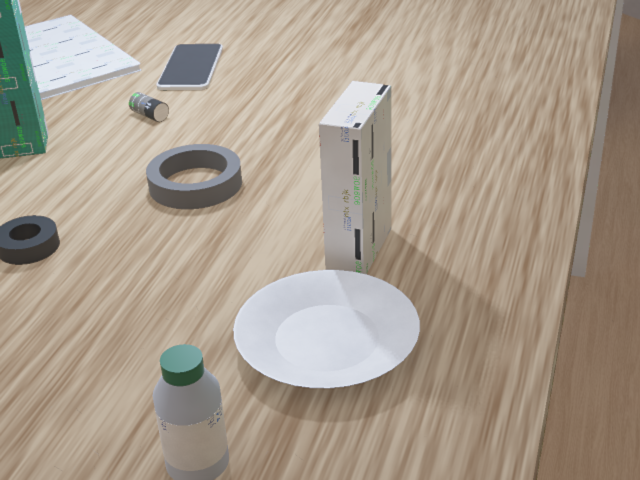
Question: If I drew a straight line from the plate at (326, 328) to the bottle at (190, 416), how long would it be in feet? Answer in JSON.
Answer: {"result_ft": 0.7}

Question: How far is the bottle at (190, 416) from me, looking through this camera in feet? Answer in JSON.
Answer: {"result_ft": 2.2}

Question: Check whether the spot at (555, 42) lies at a greater depth than the plate at (326, 328). Answer in JSON.
Answer: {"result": true}

Question: Please tell me the depth of the spot at (46, 56) as seen from the camera. In feet, please. Answer in JSON.
Answer: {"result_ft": 4.5}

Question: what depth is the battery at (148, 107) at
In feet, please. Answer in JSON.
Answer: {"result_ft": 3.9}

Question: Do you think the spot at (243, 105) or the spot at (177, 405) is closer to the camera? Answer in JSON.
Answer: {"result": "spot at (177, 405)"}

Question: Compute the depth of the spot at (324, 18) in camera coordinates. In feet, please. Answer in JSON.
Answer: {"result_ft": 4.9}

